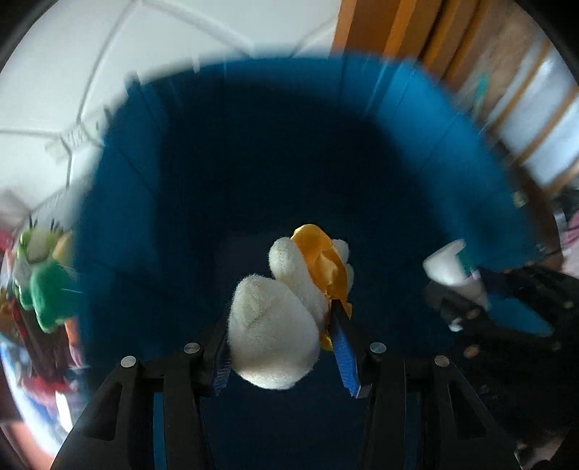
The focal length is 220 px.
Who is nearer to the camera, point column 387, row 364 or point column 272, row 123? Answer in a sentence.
Point column 387, row 364 is closest.
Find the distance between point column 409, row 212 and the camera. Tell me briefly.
Around 0.326 m.
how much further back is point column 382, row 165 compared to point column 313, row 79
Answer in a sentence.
I'd say 0.106 m.
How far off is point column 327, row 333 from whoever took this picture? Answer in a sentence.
Its depth is about 0.104 m.
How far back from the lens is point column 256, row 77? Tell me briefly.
0.233 m, roughly.
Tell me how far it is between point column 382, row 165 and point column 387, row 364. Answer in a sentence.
That's roughly 0.375 m.
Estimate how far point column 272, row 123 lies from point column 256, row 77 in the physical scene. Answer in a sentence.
The distance is about 0.087 m.
